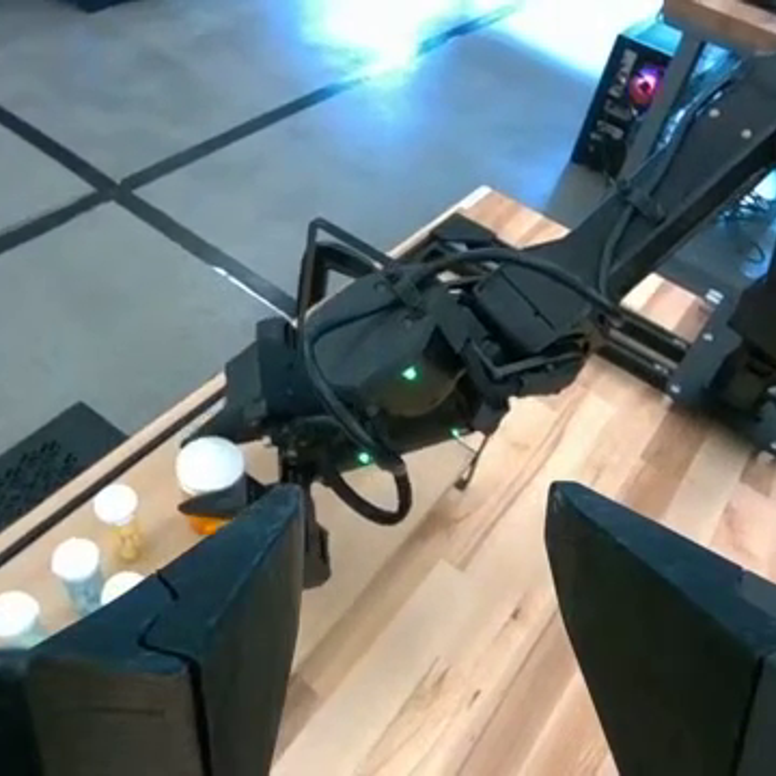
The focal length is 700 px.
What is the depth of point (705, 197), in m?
0.377
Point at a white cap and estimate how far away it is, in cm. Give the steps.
Pixel: (212, 455)
Endpoints: (177, 466), (242, 466)
Size in pixels = 242 - 177 = 65 px
Physical size ≈ 4.4 cm
Distance from the camera = focal length * physical size / size in pixels = 700 * 4.4 / 65 = 47.4 cm
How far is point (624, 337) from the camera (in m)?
0.777
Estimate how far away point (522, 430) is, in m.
0.680
